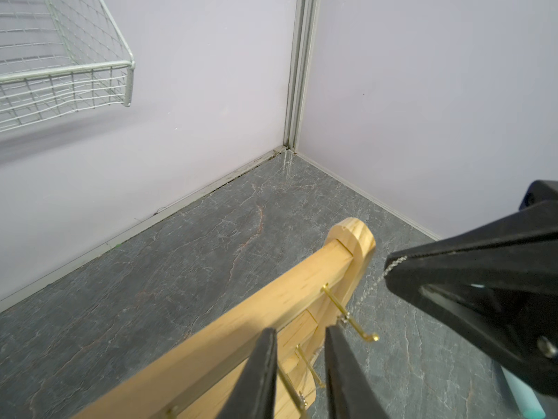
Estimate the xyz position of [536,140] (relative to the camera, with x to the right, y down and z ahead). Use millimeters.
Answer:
(450, -114, 374)

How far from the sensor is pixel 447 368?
0.341m

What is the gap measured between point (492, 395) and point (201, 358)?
45.5 cm

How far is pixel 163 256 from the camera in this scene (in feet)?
1.419

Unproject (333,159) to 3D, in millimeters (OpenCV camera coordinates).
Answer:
(159, -136, 669)

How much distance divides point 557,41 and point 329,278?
0.512 metres

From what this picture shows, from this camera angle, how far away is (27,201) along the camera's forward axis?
0.363 metres

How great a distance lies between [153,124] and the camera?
0.434m

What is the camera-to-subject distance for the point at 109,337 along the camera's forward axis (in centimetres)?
34.5

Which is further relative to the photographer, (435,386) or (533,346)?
(435,386)

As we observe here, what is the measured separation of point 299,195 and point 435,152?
1.030ft

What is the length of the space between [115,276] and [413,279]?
44.8cm

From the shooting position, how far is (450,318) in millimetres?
97

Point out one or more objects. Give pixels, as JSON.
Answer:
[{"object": "end hook", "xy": [354, 323]}]

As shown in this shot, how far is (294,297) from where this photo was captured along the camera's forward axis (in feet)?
0.377

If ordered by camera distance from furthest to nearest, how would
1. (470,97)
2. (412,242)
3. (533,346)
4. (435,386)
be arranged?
(412,242) > (470,97) > (435,386) > (533,346)

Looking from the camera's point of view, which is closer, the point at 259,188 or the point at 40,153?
the point at 40,153

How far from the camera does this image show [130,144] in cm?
42.4
